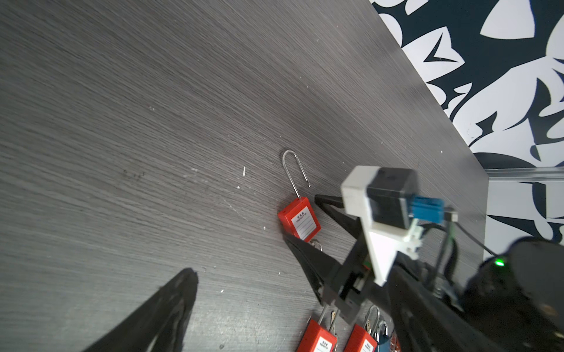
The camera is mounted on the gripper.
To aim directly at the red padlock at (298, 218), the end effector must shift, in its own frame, down.
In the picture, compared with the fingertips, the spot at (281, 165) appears higher.
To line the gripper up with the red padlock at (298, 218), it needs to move 1.4 cm to the right.
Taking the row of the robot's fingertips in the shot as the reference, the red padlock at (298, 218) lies above it.
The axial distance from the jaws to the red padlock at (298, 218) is 12.7 cm.
